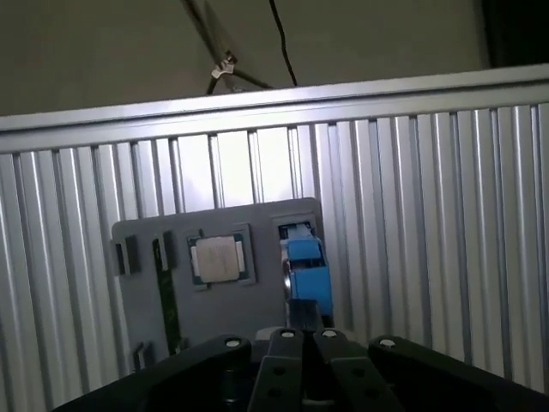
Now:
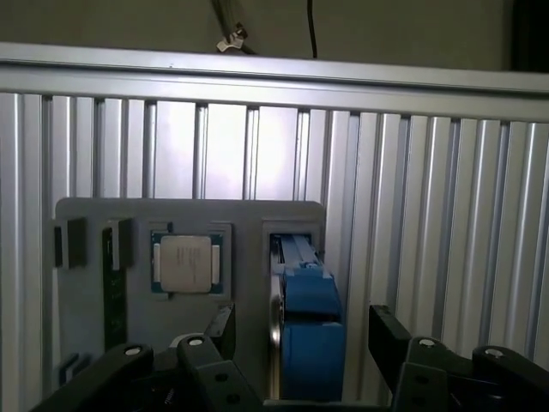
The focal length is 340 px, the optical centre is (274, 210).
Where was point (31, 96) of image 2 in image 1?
[82, 148]
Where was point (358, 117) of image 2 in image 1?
[335, 126]
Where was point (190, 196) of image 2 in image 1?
[212, 207]
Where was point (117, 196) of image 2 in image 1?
[157, 214]
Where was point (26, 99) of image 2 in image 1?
[79, 151]
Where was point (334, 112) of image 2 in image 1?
[316, 125]
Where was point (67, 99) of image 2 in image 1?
[109, 146]
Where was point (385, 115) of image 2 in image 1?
[356, 121]
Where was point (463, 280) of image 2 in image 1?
[440, 243]
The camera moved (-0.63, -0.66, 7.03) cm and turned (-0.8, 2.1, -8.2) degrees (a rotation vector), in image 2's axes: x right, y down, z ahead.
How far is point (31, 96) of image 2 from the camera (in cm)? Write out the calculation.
In image 1: (82, 148)
Lens distortion: small
Corrected for the turn = (82, 148) rotated by (0.8, -2.1, 8.2) degrees = (76, 113)
Shift in x = 76 - 31 = 45 px
Pixels from centre = 76 - 274 = -198 px
Depth = (focal length * move right - pixels from centre * move ahead) / shift = (340 * (-0.63) - (-198) * 7.03) / 45 = (-214.2 - (-1391.94)) / 45 = 1177.74 / 45 = 26.2 cm
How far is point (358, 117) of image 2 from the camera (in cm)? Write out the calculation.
In image 1: (335, 126)
Lens distortion: small
Corrected for the turn = (335, 126) rotated by (0.8, -2.1, 8.2) degrees = (334, 130)
Shift in x = 334 - 358 = -24 px
Pixels from centre = 334 - 274 = 60 px
Depth = (focal length * move right - pixels from centre * move ahead) / shift = (340 * (-0.63) - 60 * 7.03) / (-24) = (-214.2 - 421.8) / (-24) = -636 / (-24) = 26.5 cm
